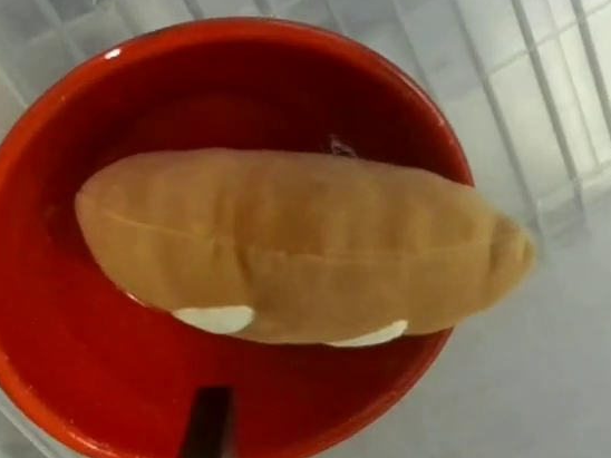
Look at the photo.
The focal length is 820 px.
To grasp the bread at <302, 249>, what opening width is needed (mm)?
55 millimetres

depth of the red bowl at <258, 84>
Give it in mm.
254 millimetres

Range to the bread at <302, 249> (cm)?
22.7 centimetres

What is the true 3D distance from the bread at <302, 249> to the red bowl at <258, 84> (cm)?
6.2 centimetres

